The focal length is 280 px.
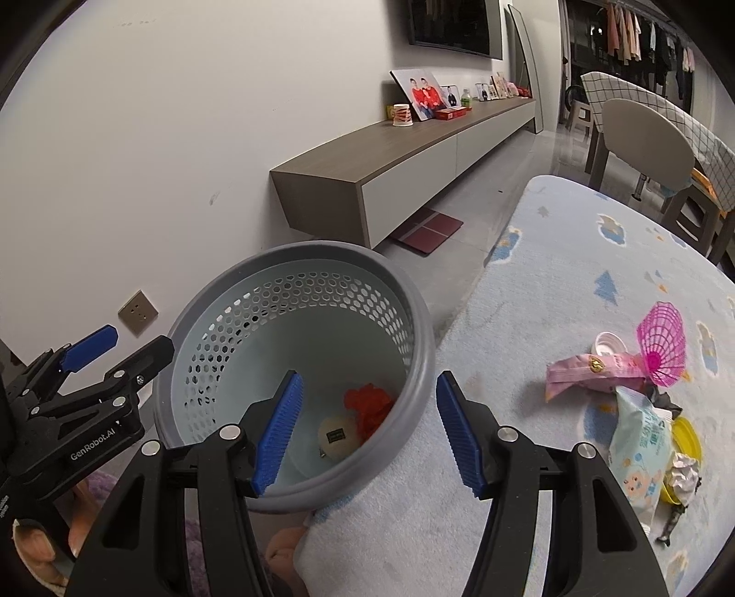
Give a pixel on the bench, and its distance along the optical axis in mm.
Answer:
(551,257), 271 mm

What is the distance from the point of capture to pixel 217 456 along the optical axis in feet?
0.207

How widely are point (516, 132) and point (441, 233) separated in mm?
2108

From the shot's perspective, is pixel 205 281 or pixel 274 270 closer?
pixel 274 270

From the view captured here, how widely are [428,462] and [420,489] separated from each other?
20mm

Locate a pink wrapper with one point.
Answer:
(593, 374)

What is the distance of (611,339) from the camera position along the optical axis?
7.40 inches

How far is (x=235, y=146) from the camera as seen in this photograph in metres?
0.570

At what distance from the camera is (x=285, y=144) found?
2.238 feet

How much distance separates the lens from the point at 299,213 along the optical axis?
750 mm

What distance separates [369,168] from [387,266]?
1.494 feet

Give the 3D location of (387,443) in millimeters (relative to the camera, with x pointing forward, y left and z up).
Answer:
(157, -11, -78)

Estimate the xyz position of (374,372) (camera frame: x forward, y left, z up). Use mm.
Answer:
(387, -7, -81)

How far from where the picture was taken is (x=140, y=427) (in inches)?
3.48

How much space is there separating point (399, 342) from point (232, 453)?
0.233 meters

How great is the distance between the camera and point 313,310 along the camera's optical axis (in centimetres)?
35.7

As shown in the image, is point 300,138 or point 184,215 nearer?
point 184,215

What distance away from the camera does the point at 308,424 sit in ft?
1.355

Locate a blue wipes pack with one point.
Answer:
(639, 441)

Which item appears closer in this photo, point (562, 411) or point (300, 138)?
point (562, 411)
